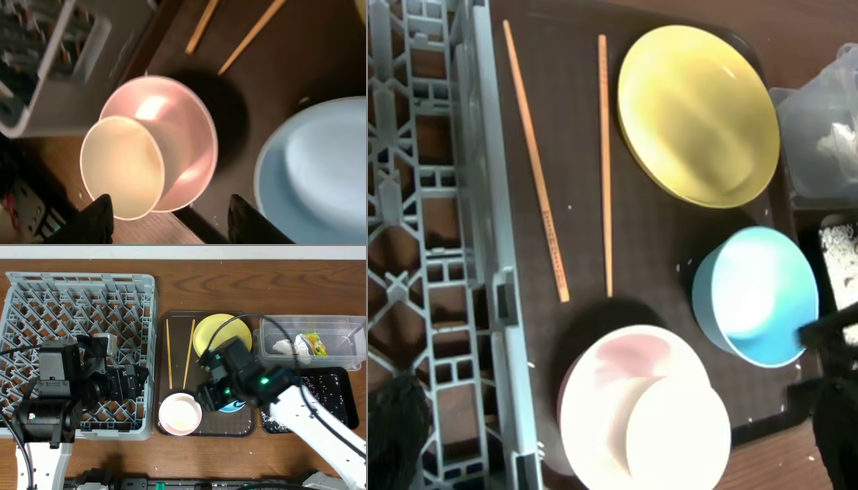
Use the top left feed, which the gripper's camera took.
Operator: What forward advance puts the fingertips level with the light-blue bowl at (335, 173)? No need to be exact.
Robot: ~9 cm.
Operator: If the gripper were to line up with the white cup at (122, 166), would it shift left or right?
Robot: Left.
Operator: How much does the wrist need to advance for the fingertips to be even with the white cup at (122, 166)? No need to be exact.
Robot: ~9 cm.
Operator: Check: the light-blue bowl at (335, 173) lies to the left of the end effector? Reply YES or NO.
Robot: NO.
